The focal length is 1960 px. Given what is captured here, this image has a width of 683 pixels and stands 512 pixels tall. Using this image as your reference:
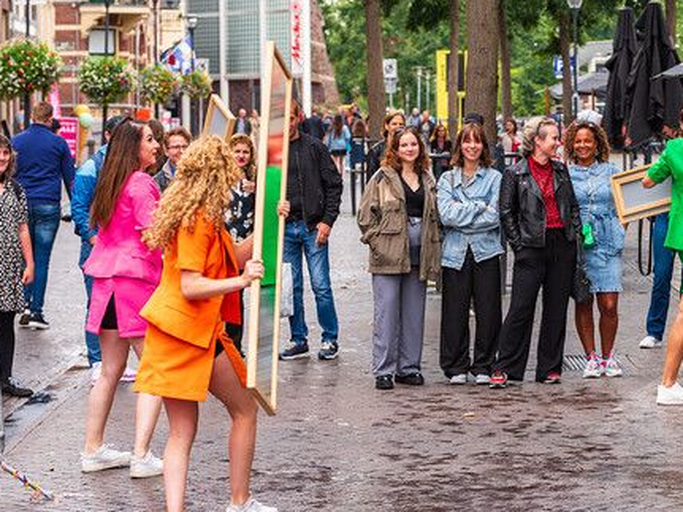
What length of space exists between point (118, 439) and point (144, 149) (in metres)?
1.78

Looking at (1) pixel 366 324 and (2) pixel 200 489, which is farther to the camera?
(1) pixel 366 324

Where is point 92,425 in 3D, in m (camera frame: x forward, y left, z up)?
(9.88, 1.24, -0.84)

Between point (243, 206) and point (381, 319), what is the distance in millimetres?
1154

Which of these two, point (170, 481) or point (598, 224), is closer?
point (170, 481)

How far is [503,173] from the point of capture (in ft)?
42.7

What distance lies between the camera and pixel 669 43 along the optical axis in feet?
70.6

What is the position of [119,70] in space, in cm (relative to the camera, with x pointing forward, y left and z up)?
(5226, 587, 491)

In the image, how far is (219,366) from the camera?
8.11 metres

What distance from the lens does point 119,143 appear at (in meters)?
9.84

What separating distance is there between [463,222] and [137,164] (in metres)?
3.44

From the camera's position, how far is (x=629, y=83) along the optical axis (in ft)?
69.6

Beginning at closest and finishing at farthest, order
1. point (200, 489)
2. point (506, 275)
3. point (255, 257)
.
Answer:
point (255, 257)
point (200, 489)
point (506, 275)

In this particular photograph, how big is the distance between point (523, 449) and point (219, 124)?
2316 mm

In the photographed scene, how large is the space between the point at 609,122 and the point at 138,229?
1254cm

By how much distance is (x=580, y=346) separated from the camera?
14835 mm

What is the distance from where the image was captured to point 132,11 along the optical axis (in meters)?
70.9

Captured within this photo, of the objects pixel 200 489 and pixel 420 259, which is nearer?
pixel 200 489

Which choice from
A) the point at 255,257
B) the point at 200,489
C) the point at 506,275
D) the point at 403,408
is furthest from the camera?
the point at 506,275

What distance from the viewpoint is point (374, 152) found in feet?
83.6

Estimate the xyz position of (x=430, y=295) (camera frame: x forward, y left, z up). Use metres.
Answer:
(19.16, -0.87, -0.39)

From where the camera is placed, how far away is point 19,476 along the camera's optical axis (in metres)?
8.81

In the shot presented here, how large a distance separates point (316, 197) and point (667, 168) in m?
3.25
